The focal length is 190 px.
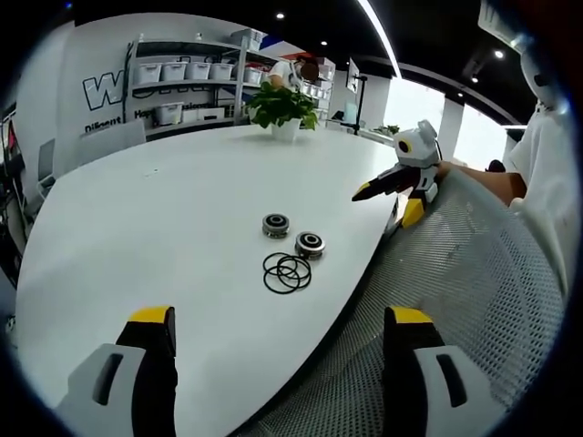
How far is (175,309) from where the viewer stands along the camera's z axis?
0.555 ft

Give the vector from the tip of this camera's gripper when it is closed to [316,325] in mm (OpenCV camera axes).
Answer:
(26, 51, 66)

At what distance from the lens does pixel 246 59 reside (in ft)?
7.409

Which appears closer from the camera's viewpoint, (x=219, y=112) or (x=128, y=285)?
(x=128, y=285)

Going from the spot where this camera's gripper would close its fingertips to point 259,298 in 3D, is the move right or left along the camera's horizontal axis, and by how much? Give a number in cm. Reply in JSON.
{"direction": "left", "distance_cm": 3.6}

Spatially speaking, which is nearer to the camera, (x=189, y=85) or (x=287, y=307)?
(x=287, y=307)

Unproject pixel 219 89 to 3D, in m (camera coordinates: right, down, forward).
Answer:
(-1.047, -2.022, 2.309)

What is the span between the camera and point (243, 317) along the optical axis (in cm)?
17.9

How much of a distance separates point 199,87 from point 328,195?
2.842 m

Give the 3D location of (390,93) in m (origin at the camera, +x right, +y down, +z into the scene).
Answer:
(2.927, -3.695, 4.055)

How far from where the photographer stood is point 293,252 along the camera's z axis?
0.889 ft

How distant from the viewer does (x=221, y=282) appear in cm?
21.1

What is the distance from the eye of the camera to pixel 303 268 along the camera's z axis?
0.816 ft

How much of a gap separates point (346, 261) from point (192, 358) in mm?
231

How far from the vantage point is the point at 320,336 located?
0.170 m

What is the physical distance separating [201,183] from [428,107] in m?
6.011

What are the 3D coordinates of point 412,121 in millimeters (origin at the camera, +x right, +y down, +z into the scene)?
(3472, -2816, 4049)

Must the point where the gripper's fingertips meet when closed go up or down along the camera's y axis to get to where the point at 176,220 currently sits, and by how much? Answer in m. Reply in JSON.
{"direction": "up", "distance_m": 0.060}

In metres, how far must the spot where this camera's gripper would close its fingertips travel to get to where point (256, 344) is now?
0.079

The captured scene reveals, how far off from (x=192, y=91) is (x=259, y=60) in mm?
1223

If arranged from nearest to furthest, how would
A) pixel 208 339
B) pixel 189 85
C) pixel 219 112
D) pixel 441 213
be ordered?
pixel 208 339, pixel 441 213, pixel 189 85, pixel 219 112

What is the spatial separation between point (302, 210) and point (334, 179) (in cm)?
22.2

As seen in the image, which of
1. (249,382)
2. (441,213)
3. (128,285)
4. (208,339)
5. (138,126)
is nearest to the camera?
(249,382)

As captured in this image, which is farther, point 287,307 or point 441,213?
point 441,213

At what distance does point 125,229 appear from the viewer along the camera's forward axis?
9.93 inches

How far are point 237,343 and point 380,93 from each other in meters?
6.249

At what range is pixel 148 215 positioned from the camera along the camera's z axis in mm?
295
